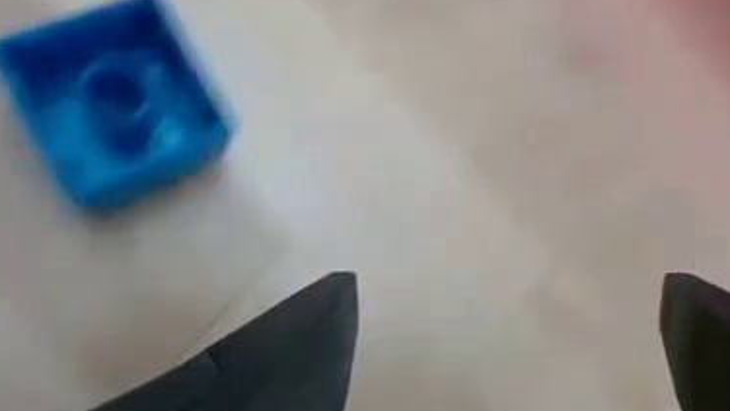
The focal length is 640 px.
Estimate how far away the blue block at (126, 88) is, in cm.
11.2
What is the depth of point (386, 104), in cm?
16.2
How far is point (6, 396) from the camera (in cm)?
11.8
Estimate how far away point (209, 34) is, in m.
0.15
